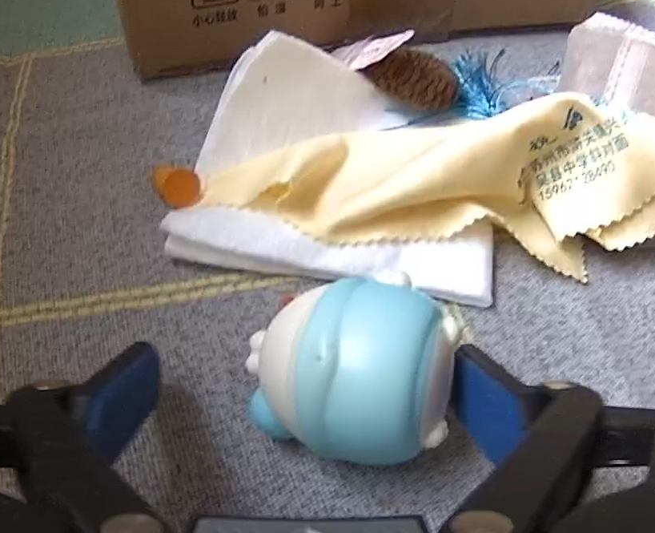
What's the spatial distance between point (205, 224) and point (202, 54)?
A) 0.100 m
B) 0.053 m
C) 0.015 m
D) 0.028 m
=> A) 0.100 m
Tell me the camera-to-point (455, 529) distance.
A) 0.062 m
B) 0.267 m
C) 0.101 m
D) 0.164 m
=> A) 0.062 m
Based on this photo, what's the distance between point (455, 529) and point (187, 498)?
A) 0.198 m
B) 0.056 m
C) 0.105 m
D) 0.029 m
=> C) 0.105 m
